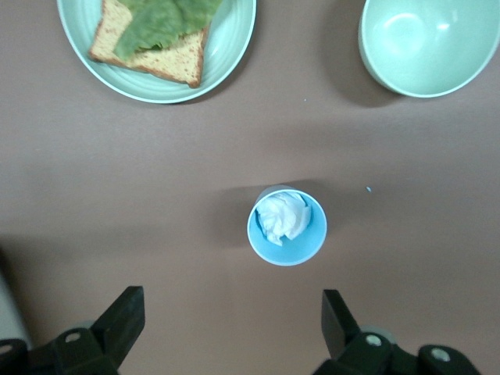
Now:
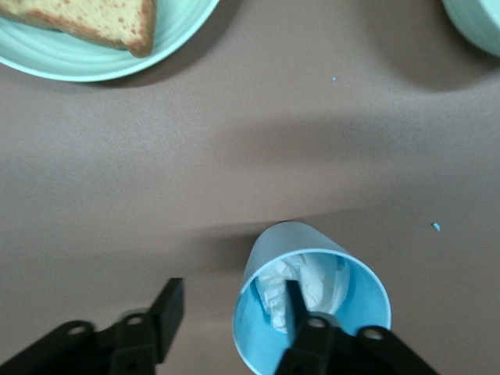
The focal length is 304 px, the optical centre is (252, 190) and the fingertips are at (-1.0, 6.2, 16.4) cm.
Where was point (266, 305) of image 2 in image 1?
[264, 229]
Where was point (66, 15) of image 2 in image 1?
[156, 67]
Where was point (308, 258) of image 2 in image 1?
[288, 202]
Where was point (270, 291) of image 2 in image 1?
[267, 220]
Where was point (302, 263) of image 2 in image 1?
[284, 204]
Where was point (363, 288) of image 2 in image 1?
[317, 219]
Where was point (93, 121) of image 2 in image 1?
[162, 124]
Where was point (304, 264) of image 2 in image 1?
[285, 205]
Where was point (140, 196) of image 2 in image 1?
[189, 169]
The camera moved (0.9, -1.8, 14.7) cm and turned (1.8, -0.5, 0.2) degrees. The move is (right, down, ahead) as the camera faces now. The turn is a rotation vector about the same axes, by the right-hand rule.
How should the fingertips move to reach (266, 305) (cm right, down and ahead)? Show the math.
In image 1: (264, 229)
Lens distortion: small
Without the rotation = (264, 229) rotated by (-1.8, 0.5, -0.2) degrees = (267, 239)
Shift in y = 239 - 305 = -66 px
Pixels from centre = 239 - 190 = 49 px
Depth = (focal length * move down - pixels from centre * move ahead) / shift = (304 * (-1.8) - 49 * 14.7) / (-66) = (-547.2 - 720.3) / (-66) = -1267.5 / (-66) = 19.2 cm
Right of the camera = (x - centre x) * depth / focal length = (266 - 252) * 19.2 / 304 = 0.9 cm
Down from the camera = (y - centre y) * depth / focal length = (305 - 190) * 19.2 / 304 = 7.3 cm
Offset = (right, down, depth) - fingertips = (0.9, 7.3, 19.2) - (-1.0, 6.2, 16.4) = (1.9, 1.1, 2.8) cm
Would the fingertips close on that exact spot? no
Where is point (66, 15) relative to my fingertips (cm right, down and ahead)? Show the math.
In image 1: (156, 67)
Lens distortion: small
Without the rotation = (156, 67) rotated by (-1.8, 0.5, -0.2) degrees = (160, 79)
Shift in x = 160 - 66 = 94 px
Pixels from centre = 160 - 252 = -92 px
Depth = (focal length * move right - pixels from centre * move ahead) / shift = (304 * 0.9 - (-92) * 14.7) / 94 = (273.6 - (-1352.4)) / 94 = 1626 / 94 = 17.3 cm
Right of the camera ≈ -10.8 cm
Down from the camera ≈ -10.2 cm
Offset = (right, down, depth) - fingertips = (-10.8, -10.2, 17.3) - (-1.0, 6.2, 16.4) = (-9.8, -16.4, 0.9) cm
Would the fingertips close on that exact spot? no
